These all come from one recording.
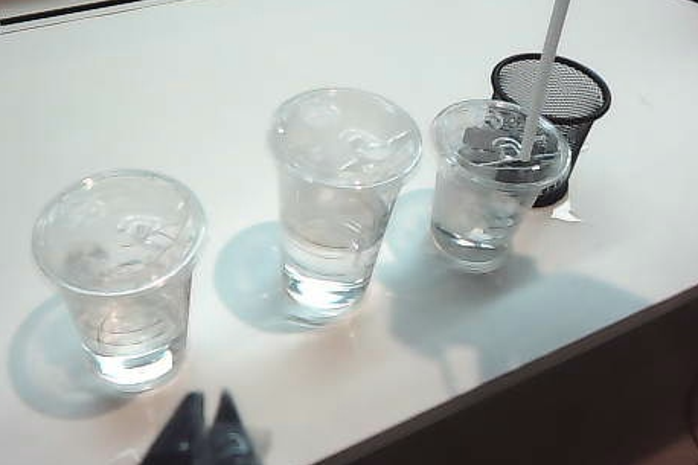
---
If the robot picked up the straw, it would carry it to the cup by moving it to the left in the frame.
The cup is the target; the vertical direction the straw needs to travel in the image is down.
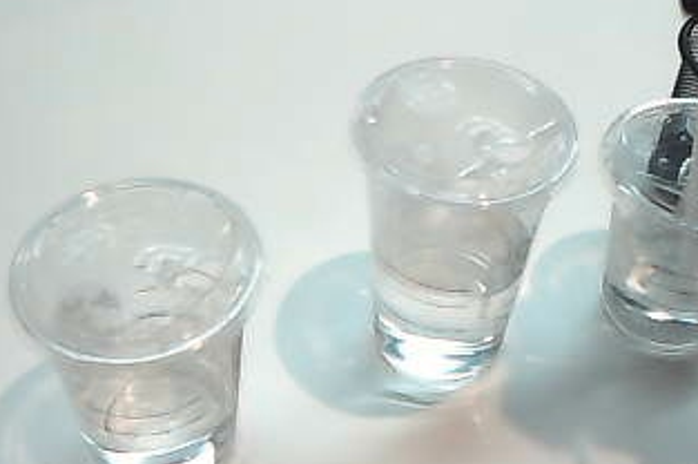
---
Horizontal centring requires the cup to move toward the right.
